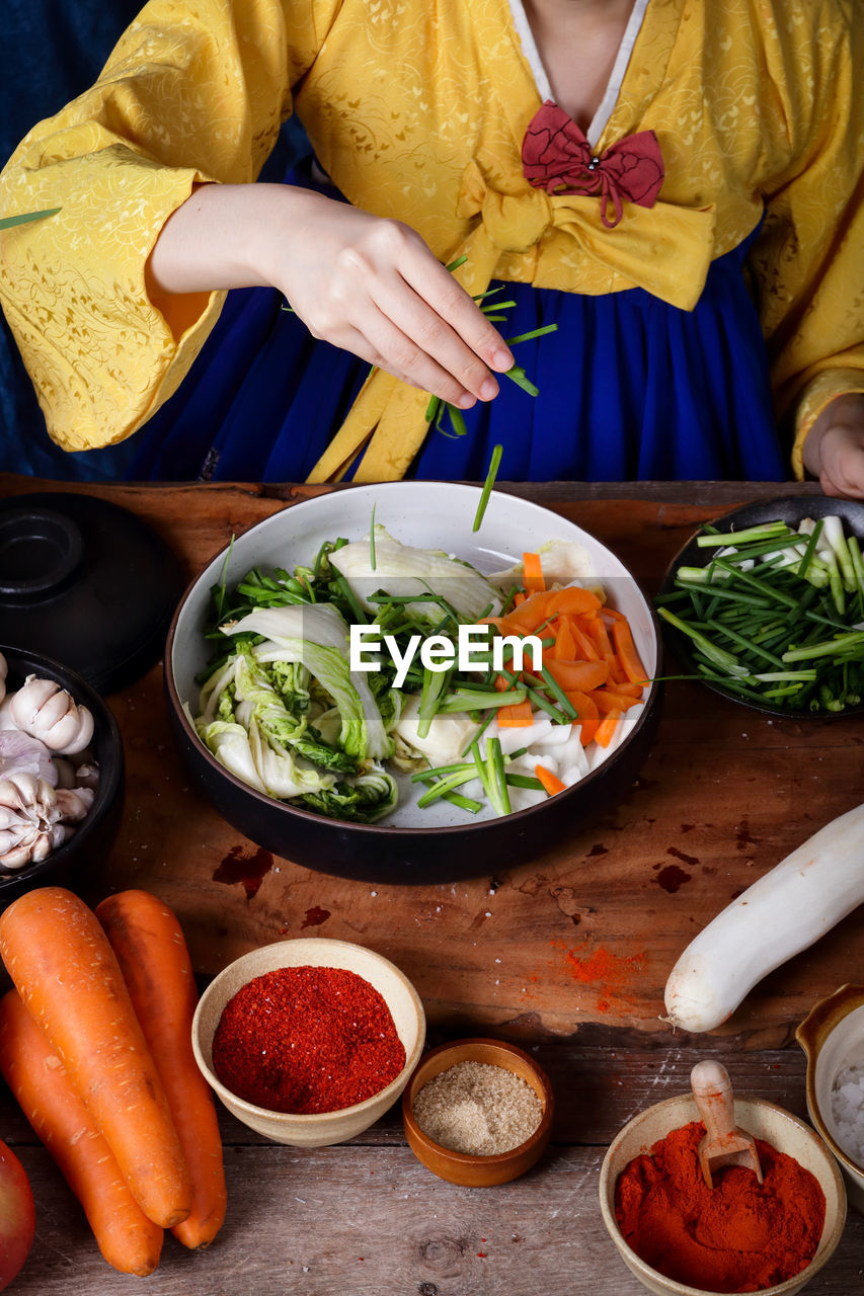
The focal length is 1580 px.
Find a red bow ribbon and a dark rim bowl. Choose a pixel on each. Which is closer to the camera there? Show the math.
Red bow ribbon: at (587, 170), depth ≈ 110.0 cm
Dark rim bowl: at (394, 840), depth ≈ 82.8 cm
Comparison: 82.8 < 110.0
Answer: dark rim bowl
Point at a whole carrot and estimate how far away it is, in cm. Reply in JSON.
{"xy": [171, 1044], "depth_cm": 80.8}
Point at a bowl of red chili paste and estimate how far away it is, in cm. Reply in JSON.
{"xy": [309, 1040], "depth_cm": 79.9}
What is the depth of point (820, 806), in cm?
93.9
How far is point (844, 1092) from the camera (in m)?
0.783
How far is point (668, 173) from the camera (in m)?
1.137
